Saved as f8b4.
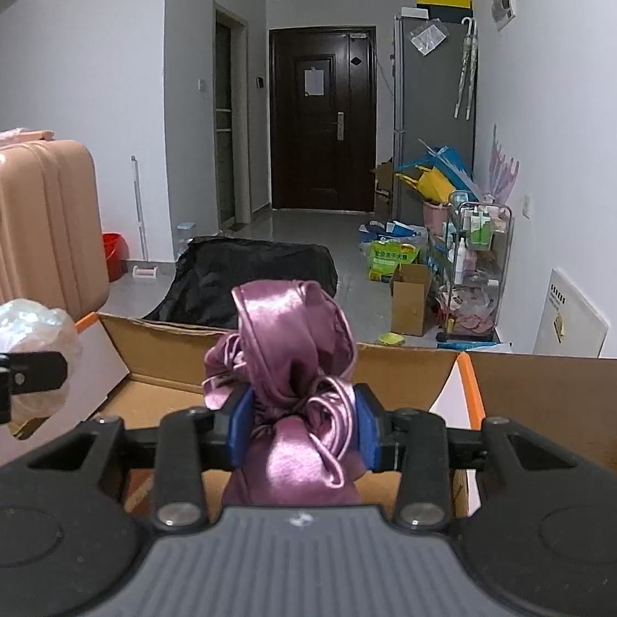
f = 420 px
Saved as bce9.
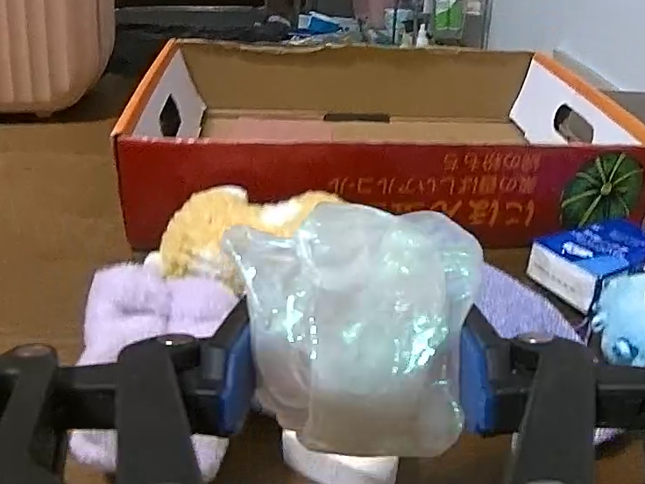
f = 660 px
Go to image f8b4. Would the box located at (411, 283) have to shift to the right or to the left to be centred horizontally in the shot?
left
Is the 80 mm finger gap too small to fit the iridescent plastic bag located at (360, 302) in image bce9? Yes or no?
No.
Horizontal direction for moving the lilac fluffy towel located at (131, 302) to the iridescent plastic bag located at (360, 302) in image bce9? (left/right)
right
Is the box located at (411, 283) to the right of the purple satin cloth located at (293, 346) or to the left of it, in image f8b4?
right
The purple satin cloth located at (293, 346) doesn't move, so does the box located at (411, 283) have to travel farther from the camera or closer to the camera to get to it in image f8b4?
closer
